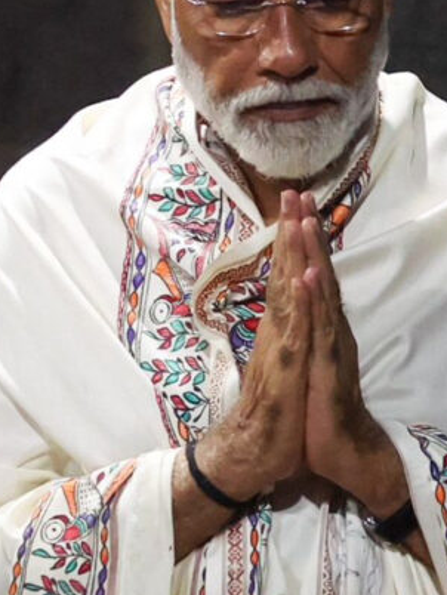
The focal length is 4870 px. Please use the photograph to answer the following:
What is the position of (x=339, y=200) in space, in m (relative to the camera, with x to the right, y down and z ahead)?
(0.13, -0.11, 5.38)

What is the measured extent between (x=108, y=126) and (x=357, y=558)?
0.82 meters

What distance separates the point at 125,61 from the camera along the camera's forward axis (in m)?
7.27

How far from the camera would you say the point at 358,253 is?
5300 millimetres

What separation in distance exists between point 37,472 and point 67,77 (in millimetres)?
2030

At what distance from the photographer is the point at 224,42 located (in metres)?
5.11

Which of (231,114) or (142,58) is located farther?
(142,58)

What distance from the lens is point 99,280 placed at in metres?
5.39

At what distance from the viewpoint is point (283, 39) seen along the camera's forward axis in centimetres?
502

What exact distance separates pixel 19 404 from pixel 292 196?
0.59 meters

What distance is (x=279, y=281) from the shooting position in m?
4.85

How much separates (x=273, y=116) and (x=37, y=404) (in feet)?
1.43

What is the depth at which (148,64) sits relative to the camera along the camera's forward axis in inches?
287

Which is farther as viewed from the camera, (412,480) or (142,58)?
(142,58)

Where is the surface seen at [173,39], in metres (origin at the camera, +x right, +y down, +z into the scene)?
(-0.05, -0.28, 5.30)

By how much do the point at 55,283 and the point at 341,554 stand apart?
0.56 metres

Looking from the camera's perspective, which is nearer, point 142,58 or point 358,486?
point 358,486

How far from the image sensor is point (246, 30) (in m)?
5.07

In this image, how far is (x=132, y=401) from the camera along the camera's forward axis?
5.22 metres

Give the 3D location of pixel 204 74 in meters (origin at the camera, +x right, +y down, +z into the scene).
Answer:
(-0.02, -0.24, 5.18)

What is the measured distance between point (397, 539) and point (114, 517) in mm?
299
